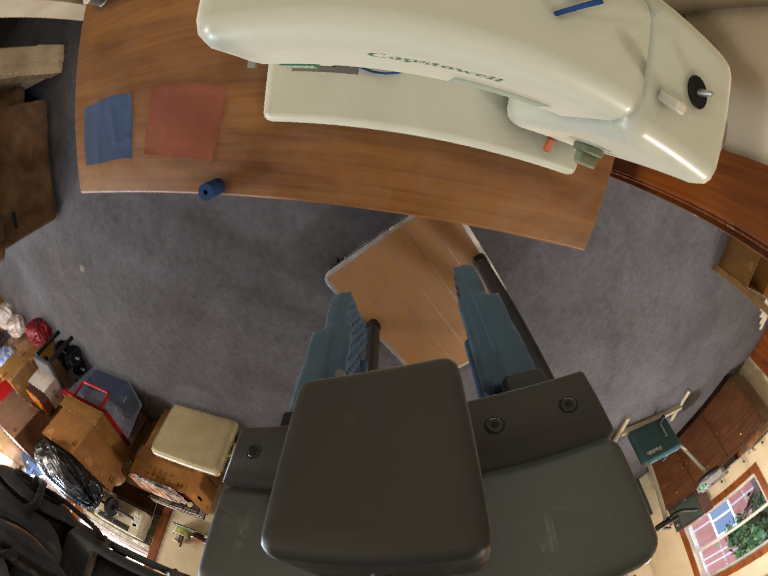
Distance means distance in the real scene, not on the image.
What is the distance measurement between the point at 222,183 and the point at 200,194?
4.1 centimetres

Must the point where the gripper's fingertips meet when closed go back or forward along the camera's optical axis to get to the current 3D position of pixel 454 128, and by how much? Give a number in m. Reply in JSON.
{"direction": "forward", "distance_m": 0.175}

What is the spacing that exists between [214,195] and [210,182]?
0.021 meters

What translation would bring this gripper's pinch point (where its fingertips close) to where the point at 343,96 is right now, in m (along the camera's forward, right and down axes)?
(0.158, -0.059, -0.230)

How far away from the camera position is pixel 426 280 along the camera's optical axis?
3.941 ft

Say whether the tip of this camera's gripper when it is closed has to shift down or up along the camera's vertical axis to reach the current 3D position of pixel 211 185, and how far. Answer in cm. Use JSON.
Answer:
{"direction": "up", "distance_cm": 15.6}

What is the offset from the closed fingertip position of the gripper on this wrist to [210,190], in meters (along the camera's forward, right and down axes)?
(0.233, -0.263, -0.148)

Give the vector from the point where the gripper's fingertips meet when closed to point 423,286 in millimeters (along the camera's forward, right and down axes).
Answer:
(1057, 142, -13)

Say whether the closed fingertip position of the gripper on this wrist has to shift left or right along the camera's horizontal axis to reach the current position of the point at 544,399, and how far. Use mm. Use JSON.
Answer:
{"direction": "right", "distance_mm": 25}

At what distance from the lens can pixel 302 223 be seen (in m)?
1.236

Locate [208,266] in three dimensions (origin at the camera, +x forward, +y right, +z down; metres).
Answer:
(1.340, -0.842, -0.103)

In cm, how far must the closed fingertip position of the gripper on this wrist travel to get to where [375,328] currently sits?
109.6

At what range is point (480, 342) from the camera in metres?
0.099

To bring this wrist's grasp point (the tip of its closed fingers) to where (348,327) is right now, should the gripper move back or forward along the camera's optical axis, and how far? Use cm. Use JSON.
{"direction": "back", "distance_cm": 2.8}

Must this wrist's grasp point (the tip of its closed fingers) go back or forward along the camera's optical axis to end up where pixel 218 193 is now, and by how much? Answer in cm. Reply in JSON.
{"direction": "forward", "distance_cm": 25.4}

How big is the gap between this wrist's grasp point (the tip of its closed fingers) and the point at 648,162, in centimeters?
21.9

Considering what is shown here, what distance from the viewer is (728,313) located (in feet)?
4.771

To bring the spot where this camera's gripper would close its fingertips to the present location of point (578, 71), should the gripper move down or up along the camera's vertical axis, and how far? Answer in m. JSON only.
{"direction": "up", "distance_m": 0.120}

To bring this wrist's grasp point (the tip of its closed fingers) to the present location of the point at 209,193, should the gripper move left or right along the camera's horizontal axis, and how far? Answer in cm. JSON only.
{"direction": "left", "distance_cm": 26.6}
